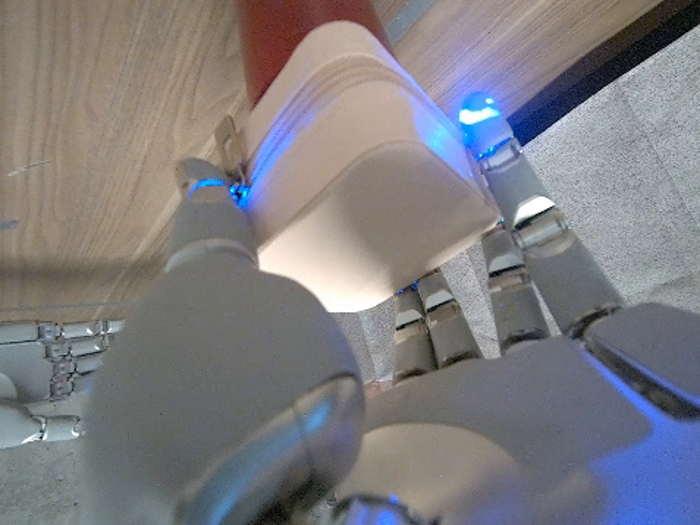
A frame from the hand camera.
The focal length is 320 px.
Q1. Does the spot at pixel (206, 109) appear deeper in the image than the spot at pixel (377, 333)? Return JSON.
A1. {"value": false}

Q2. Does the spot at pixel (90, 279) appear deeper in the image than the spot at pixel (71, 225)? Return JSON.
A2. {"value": true}

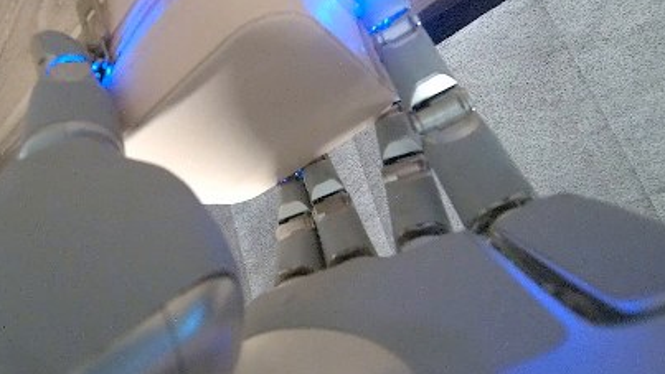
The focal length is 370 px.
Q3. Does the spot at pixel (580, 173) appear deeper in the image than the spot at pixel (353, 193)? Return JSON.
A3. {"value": false}

